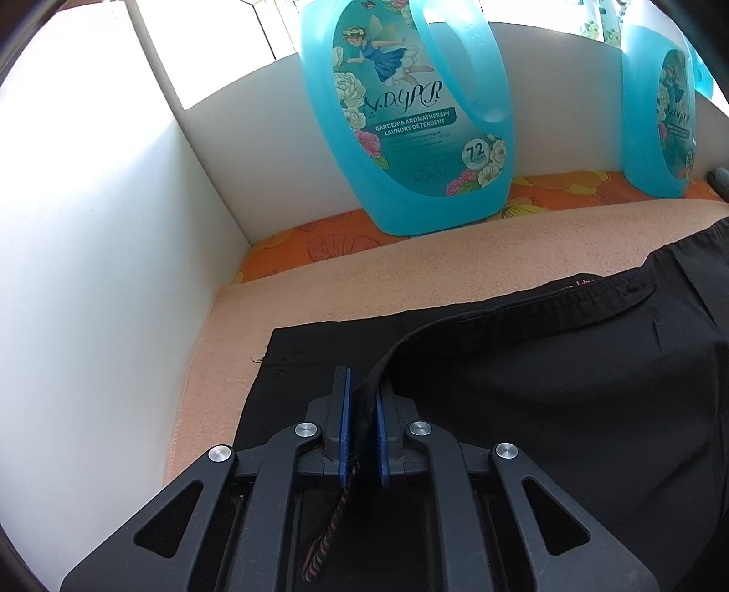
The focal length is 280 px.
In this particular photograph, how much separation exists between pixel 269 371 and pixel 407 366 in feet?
0.302

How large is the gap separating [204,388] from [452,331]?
0.178 metres

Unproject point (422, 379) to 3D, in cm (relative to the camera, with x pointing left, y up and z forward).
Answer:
(-3.0, -3.7, 13.1)

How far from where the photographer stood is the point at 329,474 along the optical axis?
0.064 metres

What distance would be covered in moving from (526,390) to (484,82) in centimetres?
21.5

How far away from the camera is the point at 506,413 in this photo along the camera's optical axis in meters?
0.110

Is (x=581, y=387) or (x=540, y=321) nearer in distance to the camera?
(x=581, y=387)

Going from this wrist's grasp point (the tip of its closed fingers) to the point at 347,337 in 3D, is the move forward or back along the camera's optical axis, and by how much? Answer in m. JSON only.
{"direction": "forward", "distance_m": 0.042}

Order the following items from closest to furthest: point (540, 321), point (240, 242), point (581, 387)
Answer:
point (581, 387)
point (540, 321)
point (240, 242)

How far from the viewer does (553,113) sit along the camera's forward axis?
19.8 cm

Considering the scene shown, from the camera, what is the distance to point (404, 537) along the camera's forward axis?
84 mm

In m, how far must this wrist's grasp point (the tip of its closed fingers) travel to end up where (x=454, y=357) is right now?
0.047

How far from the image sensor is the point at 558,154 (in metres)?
0.233

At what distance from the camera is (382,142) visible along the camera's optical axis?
0.559ft

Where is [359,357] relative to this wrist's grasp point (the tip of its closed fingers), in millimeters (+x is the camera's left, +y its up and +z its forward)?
(1, 4, 29)

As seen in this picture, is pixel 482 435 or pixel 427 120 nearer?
pixel 482 435

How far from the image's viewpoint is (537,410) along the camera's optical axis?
104 millimetres

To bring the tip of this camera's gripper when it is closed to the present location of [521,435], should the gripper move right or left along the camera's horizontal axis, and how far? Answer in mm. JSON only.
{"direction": "right", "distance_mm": 71}

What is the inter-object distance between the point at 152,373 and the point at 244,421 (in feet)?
0.291

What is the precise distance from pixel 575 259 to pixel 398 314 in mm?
144

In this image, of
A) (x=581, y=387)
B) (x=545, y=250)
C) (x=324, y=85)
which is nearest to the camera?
(x=581, y=387)

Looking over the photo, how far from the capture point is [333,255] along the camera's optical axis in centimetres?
24.9

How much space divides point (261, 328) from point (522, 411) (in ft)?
0.603

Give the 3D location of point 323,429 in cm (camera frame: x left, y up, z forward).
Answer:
(1.1, -3.8, 7.9)

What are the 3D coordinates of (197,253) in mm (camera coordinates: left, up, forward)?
(159, 49, 238)

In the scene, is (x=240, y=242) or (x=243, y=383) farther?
(x=240, y=242)

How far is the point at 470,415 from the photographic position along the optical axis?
0.116 meters
